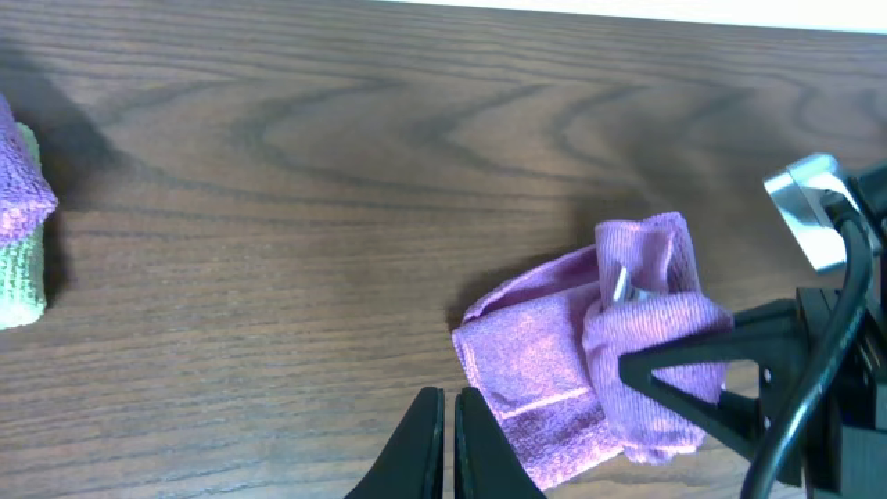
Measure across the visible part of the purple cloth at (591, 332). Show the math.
True size ≈ 12.5 cm
Opposite edges: (556, 260), (656, 462)
Size in the image = √((656 - 556)² + (462 - 260)²) = 225 px
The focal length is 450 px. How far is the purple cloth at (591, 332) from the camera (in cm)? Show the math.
Depth = focal length · true size / size in the image = 450 · 12.5 / 225 = 25.0 cm
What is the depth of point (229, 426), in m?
0.229
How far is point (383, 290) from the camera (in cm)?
26.5
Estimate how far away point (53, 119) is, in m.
0.242
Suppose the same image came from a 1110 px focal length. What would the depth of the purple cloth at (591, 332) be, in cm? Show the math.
Depth = focal length · true size / size in the image = 1110 · 12.5 / 225 = 61.7 cm
